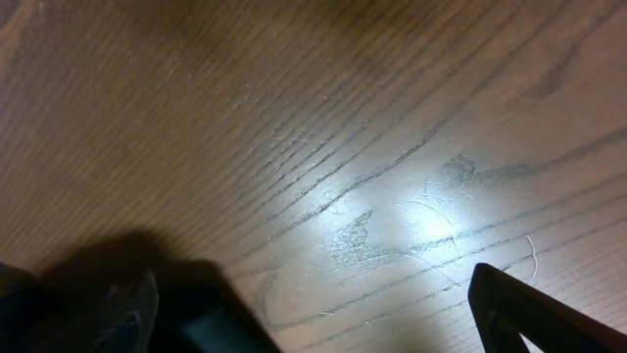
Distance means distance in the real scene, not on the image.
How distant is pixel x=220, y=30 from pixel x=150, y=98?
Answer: The actual distance between pixel x=150, y=98 and pixel x=220, y=30 is close to 5.3cm.
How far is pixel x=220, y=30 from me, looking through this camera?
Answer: By my estimate, pixel x=220, y=30 is 14.8cm from the camera.
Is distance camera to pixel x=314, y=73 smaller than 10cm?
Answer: nope
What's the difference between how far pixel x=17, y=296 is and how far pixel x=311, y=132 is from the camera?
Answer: The front-to-back separation from pixel x=311, y=132 back to pixel x=17, y=296 is 7.1cm.
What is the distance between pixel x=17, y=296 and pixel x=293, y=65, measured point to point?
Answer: In the real scene, pixel x=17, y=296 and pixel x=293, y=65 are separated by 26.9cm, point to point.
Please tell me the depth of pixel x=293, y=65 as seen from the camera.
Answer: The camera sees pixel x=293, y=65 at a depth of 15.1cm.
